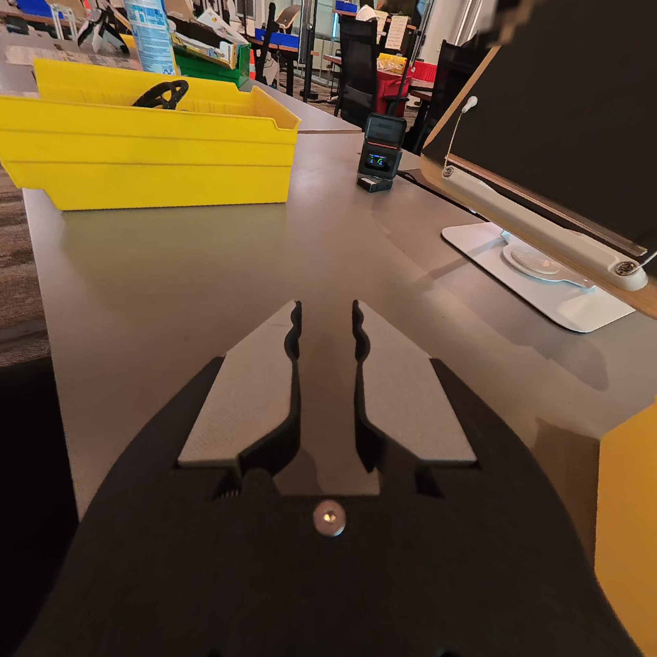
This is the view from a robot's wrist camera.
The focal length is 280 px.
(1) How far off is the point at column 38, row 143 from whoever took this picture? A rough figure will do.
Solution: Along the camera's viewing axis, the point at column 38, row 143 is 26 centimeters out.
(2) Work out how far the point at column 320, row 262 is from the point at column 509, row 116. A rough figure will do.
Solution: In the real scene, the point at column 320, row 262 and the point at column 509, row 116 are separated by 25 centimeters, point to point.
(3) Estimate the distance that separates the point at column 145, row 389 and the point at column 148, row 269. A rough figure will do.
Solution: From the point at column 145, row 389 to the point at column 148, row 269 it is 14 centimeters.
